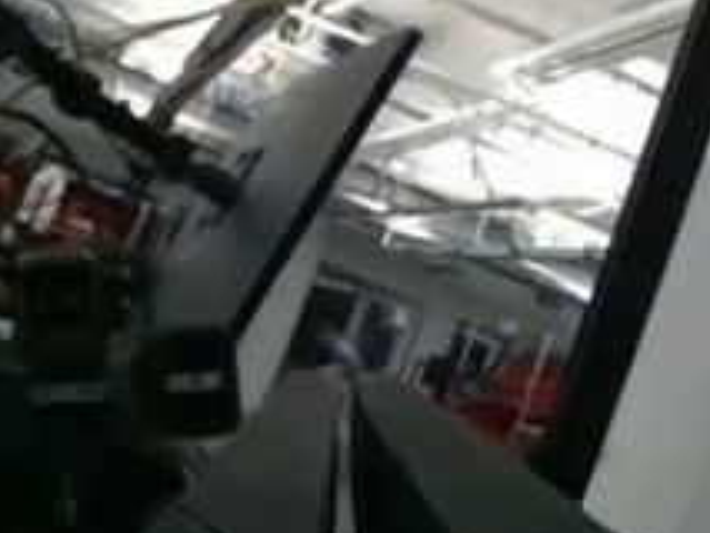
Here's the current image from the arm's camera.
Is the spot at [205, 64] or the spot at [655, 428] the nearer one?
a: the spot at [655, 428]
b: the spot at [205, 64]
a: the spot at [655, 428]
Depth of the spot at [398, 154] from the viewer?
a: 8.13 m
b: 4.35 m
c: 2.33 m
b: 4.35 m
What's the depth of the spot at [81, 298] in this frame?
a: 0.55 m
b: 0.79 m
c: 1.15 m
a: 0.55 m
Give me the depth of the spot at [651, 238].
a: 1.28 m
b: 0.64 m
b: 0.64 m
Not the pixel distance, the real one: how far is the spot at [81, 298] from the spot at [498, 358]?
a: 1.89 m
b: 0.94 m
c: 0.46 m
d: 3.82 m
d: 3.82 m
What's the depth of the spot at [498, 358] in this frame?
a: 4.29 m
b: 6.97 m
a: 4.29 m
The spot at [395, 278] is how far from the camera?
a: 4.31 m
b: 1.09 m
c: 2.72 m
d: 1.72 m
a: 4.31 m
